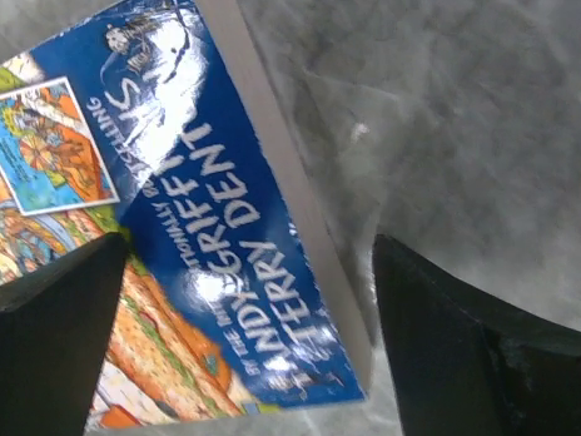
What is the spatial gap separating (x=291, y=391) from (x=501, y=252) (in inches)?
3.03

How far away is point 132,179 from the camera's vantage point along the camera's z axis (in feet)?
0.46

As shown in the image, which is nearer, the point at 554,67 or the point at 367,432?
the point at 554,67

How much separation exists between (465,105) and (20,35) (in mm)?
144

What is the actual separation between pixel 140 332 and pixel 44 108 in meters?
0.08

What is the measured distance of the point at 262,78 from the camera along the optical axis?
0.14m

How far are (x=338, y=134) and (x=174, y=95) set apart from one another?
0.05 metres

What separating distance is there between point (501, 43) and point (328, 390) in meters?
0.11

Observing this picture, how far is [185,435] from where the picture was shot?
21.3 cm

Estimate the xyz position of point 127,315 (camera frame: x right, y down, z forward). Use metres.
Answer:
(-0.054, 0.032, 0.161)

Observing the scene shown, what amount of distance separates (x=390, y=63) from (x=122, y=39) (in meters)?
0.07

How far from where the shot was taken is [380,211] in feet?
0.50

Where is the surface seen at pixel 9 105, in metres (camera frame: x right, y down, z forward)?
(-0.082, -0.033, 0.136)

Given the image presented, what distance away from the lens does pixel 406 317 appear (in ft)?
0.38

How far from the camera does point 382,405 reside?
0.598ft

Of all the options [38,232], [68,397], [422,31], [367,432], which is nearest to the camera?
[68,397]

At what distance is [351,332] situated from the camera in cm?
15.6

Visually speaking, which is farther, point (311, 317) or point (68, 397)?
point (311, 317)

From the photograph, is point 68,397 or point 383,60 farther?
point 383,60

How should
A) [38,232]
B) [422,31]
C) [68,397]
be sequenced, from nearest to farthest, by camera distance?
1. [68,397]
2. [422,31]
3. [38,232]

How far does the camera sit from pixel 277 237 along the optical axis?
0.14 metres

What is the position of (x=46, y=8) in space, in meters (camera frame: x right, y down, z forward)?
(-0.079, -0.068, 0.151)

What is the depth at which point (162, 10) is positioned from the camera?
114mm
